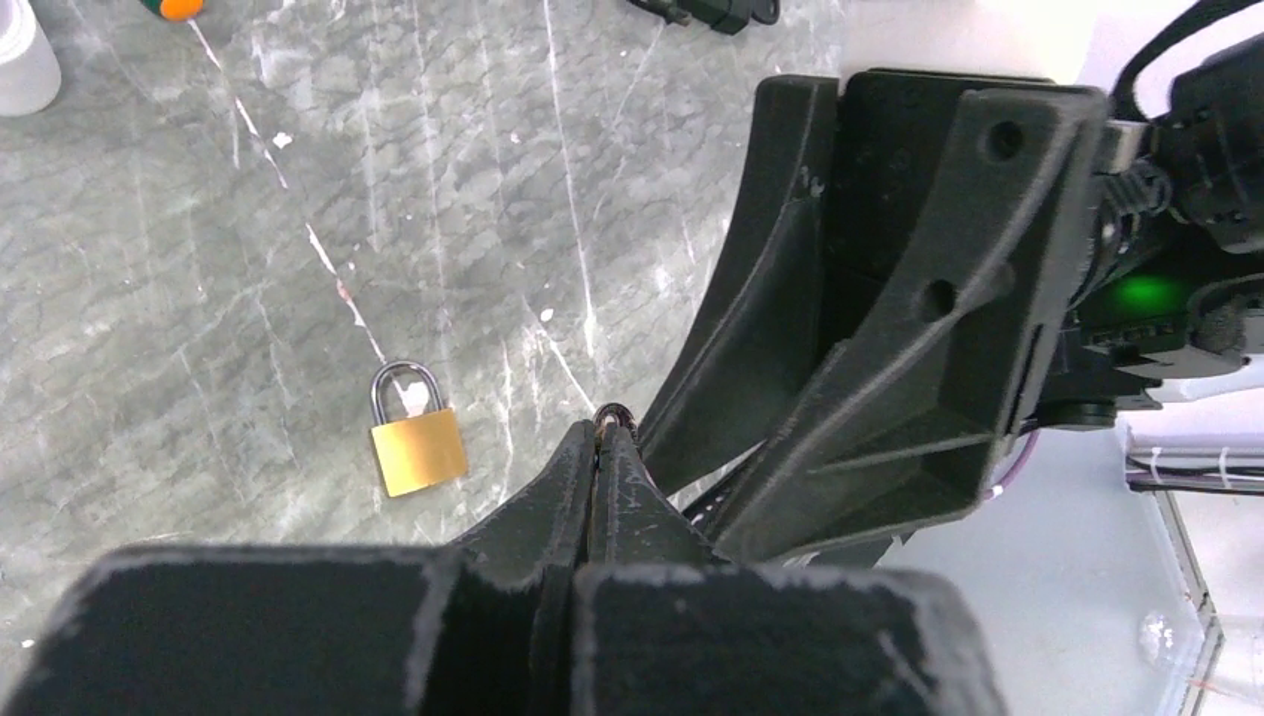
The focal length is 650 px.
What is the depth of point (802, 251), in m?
0.17
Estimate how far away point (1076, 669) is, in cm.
57.9
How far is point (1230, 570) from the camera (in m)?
0.82
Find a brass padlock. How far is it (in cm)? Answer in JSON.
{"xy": [419, 448], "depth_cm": 28.1}
